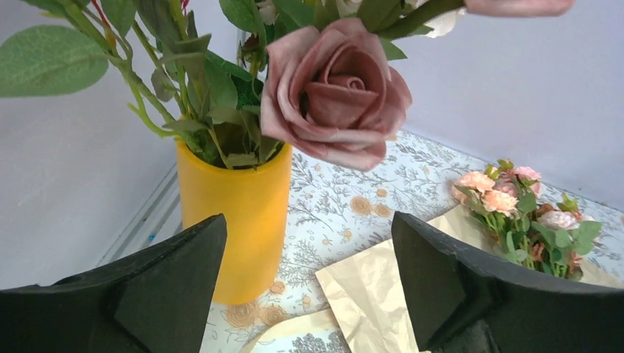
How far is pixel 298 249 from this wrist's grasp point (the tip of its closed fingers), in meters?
0.351

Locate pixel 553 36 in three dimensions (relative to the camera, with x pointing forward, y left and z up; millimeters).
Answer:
(516, -396, 237)

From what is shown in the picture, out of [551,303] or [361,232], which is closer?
[551,303]

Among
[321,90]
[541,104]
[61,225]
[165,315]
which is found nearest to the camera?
[165,315]

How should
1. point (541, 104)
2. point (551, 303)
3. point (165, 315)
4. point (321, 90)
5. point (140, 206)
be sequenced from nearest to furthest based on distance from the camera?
point (551, 303), point (165, 315), point (321, 90), point (140, 206), point (541, 104)

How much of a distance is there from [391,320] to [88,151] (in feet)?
1.445

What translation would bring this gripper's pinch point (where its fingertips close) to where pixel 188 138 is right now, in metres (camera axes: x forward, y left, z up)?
(0.057, 0.079, 0.046)

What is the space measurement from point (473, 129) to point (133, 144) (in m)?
0.648

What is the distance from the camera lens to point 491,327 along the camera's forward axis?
67mm

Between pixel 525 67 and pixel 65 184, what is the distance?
0.718 meters

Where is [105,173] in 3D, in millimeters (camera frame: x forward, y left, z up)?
(399, 265, 9)

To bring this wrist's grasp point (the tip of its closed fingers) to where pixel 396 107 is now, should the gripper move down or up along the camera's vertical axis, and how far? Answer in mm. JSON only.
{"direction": "up", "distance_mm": 45}

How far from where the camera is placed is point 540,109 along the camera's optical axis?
0.612 metres

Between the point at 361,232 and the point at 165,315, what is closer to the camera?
the point at 165,315

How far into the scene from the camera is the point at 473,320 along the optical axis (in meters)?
0.074

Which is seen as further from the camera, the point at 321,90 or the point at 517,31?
the point at 517,31

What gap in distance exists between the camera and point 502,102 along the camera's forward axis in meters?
0.620

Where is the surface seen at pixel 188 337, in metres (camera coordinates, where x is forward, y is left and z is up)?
(0.104, 0.041, -0.052)

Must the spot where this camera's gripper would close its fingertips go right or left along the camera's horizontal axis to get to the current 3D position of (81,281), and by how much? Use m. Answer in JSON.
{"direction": "left", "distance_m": 0.049}

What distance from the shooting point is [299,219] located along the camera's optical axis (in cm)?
52.1

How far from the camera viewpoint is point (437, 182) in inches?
25.38

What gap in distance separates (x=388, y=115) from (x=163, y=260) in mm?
86

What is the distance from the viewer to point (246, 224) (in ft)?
0.887

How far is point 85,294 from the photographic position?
0.057 metres

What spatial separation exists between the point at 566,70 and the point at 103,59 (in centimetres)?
69.0

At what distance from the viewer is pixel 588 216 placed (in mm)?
685

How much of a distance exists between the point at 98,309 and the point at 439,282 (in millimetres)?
86
